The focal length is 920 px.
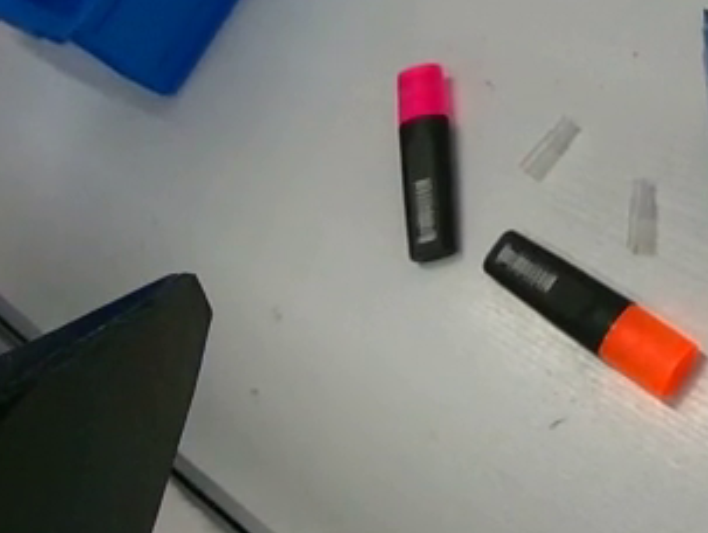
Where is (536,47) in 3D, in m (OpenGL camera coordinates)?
(0.093, 0.112, -0.455)

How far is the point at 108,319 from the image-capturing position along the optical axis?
0.13 metres

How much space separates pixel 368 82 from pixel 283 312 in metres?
0.13

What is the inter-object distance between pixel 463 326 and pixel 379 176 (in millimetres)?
101

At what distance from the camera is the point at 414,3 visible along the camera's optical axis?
1.674 feet

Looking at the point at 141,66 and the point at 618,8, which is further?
the point at 141,66

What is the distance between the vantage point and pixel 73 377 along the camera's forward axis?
4.47 inches

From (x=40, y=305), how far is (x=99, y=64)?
6.70 inches

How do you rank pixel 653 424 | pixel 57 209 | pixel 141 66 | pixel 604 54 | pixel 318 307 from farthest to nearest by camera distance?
pixel 57 209, pixel 141 66, pixel 318 307, pixel 604 54, pixel 653 424

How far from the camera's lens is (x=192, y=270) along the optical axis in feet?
1.73

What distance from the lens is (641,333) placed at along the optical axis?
360mm

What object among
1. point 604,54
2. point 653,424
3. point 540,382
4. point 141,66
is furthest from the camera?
point 141,66

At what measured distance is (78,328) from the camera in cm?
12.5

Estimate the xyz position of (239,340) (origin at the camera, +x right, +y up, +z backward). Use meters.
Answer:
(-0.057, -0.037, -0.492)

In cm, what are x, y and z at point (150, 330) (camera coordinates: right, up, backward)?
(-2.8, -0.9, -13.5)

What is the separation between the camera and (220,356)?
0.49 meters

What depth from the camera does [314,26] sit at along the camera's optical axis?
54.6 centimetres

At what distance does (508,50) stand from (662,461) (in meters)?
0.22

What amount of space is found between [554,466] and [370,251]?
0.480 ft

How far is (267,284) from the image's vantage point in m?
0.49

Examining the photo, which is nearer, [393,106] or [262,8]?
[393,106]

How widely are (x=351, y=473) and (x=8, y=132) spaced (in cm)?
38.4

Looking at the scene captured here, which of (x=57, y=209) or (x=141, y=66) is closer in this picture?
(x=141, y=66)
